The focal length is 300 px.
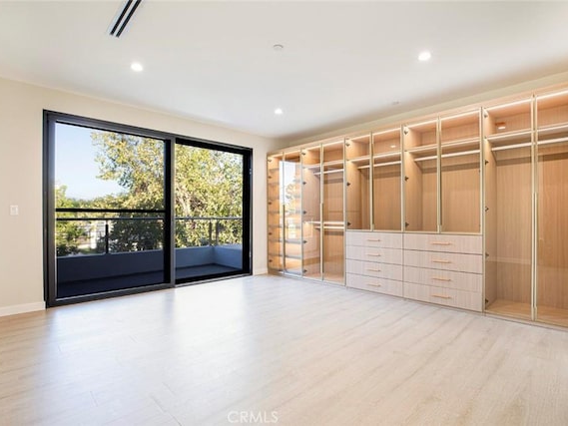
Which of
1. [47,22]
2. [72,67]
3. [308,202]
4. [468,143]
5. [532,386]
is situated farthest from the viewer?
[308,202]

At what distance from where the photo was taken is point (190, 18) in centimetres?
249

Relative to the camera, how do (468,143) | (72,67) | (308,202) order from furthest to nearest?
1. (308,202)
2. (468,143)
3. (72,67)

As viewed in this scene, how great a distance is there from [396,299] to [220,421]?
3.28 m

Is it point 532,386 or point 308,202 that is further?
point 308,202

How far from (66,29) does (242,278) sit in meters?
4.37

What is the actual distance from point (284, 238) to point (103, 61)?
4055 mm

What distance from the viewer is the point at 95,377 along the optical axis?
2.22 m

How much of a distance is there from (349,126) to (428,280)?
2.98 m

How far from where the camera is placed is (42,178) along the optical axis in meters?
3.84

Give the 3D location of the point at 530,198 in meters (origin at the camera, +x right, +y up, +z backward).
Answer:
(2.90, 0.17, -3.61)

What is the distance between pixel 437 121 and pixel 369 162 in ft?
3.72

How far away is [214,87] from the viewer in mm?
3841

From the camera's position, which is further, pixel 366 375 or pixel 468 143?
pixel 468 143

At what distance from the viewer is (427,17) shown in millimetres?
2483

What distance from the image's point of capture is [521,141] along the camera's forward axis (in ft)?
12.0

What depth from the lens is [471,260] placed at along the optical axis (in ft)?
12.4

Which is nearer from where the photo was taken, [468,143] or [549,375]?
[549,375]

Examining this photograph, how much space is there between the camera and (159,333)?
3050mm

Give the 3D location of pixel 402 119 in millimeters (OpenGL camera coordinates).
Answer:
(1895, 1495, -4876)

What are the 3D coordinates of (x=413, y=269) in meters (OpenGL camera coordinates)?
(1.81, -0.79, -4.25)

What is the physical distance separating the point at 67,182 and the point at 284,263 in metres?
3.87

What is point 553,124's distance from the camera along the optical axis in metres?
3.38
